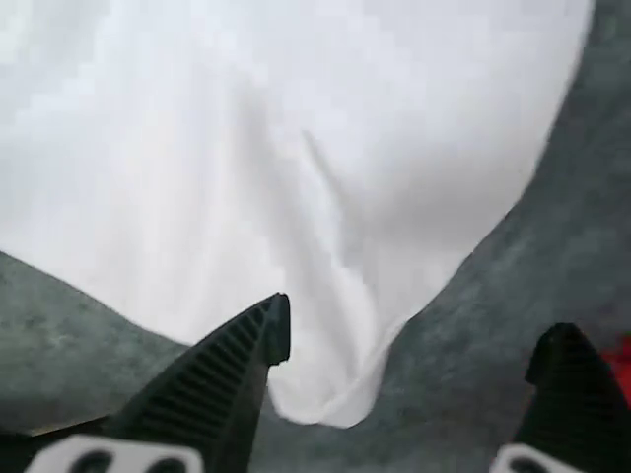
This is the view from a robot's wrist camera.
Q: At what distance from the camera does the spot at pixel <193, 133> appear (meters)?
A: around 0.154 meters
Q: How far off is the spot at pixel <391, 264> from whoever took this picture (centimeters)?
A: around 17.6 centimeters
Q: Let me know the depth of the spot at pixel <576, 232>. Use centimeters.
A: around 16.3 centimeters
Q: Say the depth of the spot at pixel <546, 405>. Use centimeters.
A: around 8.5 centimeters
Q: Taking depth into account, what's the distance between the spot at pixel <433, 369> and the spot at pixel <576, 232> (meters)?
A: around 0.085 meters
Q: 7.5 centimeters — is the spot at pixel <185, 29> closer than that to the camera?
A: no
